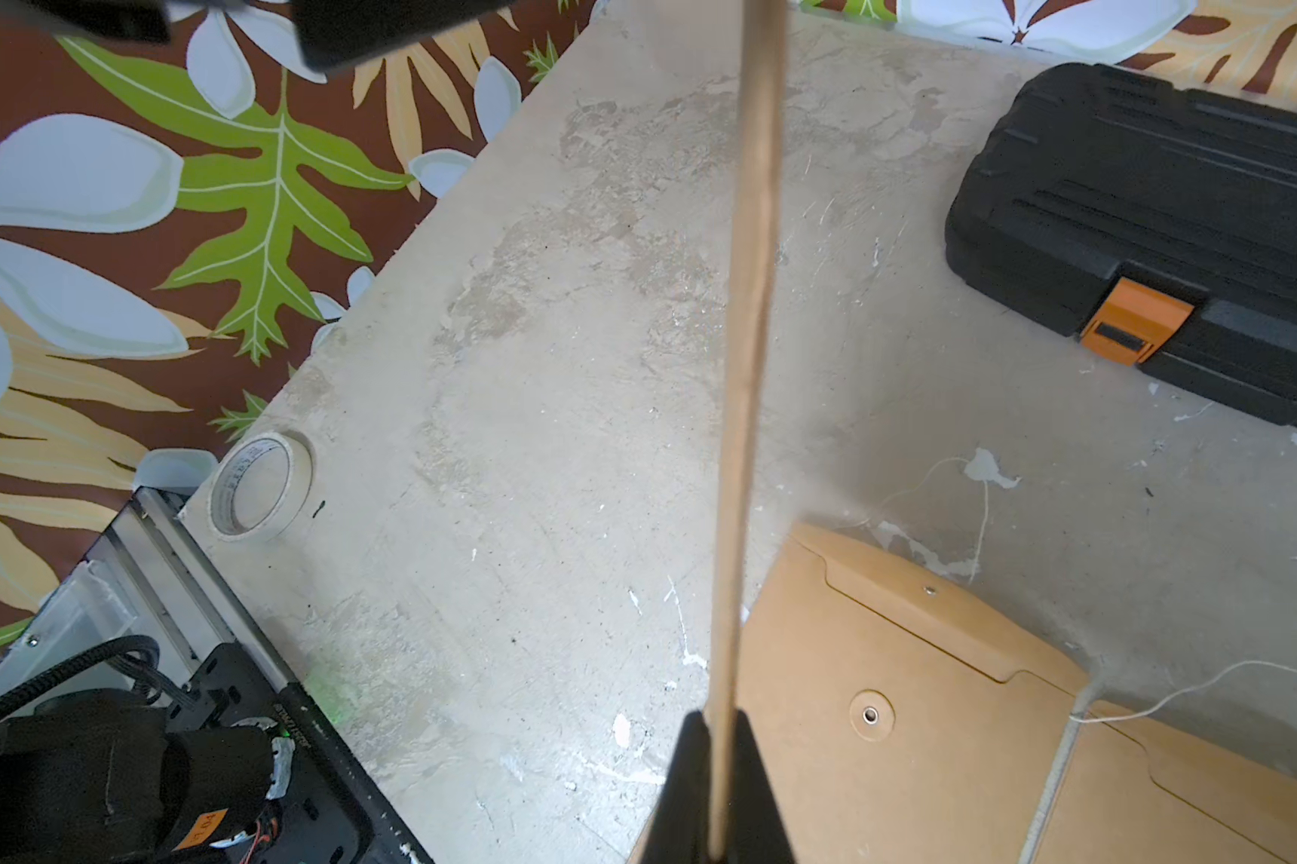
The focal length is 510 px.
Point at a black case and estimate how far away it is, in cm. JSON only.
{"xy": [1212, 235], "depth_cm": 27.4}
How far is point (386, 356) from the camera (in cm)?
47.4
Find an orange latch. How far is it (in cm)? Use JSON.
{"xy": [1139, 320], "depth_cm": 28.5}
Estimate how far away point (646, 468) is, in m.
0.38
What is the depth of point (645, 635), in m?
0.34
